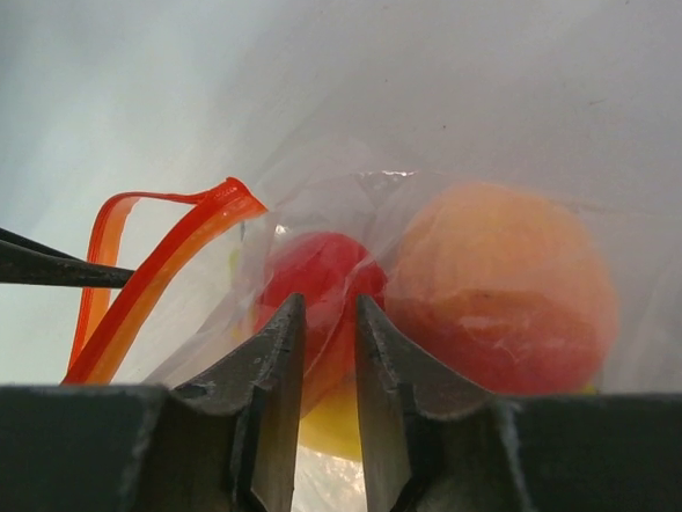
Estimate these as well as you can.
**Question:** Estimate depth: the surface at (535, 194).
**Answer:** The camera is 17.5 cm from the surface at (535, 194).

**Question:** Estimate depth: the red apple at (320, 275).
**Answer:** The camera is 16.6 cm from the red apple at (320, 275).

**Question:** Estimate depth: the orange-peach fruit at (498, 287).
**Answer:** The camera is 15.9 cm from the orange-peach fruit at (498, 287).

**Question:** Estimate depth: the surface at (557, 4).
**Answer:** The camera is 17.0 cm from the surface at (557, 4).

**Question:** Estimate depth: the surface at (139, 50).
**Answer:** The camera is 26.0 cm from the surface at (139, 50).

**Question:** Estimate depth: the surface at (151, 463).
**Answer:** The camera is 3.2 cm from the surface at (151, 463).

